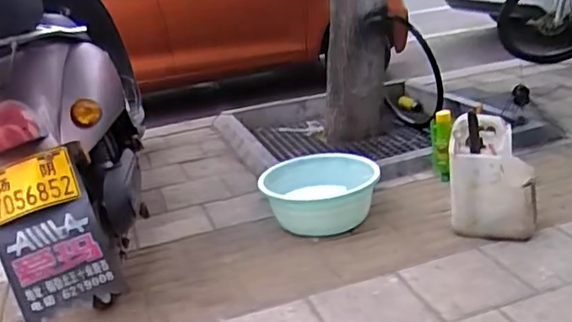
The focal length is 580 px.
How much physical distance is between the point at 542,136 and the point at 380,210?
0.775 m

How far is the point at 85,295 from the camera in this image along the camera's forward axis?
4.079 feet

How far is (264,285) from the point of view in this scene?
1.464 m

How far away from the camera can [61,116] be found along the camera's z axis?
4.318 feet

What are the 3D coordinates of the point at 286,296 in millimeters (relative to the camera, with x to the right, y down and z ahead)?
(1, 326, 1408)

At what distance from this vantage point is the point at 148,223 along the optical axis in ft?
6.093

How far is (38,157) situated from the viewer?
3.911 ft

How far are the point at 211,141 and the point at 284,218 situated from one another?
0.977 m

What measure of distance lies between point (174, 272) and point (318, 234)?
0.408 m

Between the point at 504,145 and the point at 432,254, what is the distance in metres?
0.333

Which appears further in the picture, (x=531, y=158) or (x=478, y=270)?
(x=531, y=158)

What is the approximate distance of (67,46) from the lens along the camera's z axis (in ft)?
4.666

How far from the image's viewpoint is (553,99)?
8.001 ft

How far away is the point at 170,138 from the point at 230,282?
1.304 m

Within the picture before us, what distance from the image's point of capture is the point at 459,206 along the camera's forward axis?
1.533 m

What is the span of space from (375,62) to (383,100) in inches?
7.77

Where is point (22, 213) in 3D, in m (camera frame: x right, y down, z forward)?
(-0.537, 0.107, 1.191)

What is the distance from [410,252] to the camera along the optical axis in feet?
4.963

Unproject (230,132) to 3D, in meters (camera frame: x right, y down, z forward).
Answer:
(-0.237, -0.121, 2.505)

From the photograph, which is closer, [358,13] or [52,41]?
[52,41]

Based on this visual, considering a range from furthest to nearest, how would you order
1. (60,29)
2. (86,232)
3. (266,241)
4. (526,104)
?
(526,104)
(266,241)
(60,29)
(86,232)

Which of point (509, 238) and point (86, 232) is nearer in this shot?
point (86, 232)

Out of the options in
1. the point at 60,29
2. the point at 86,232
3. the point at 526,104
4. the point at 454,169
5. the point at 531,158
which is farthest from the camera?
the point at 526,104
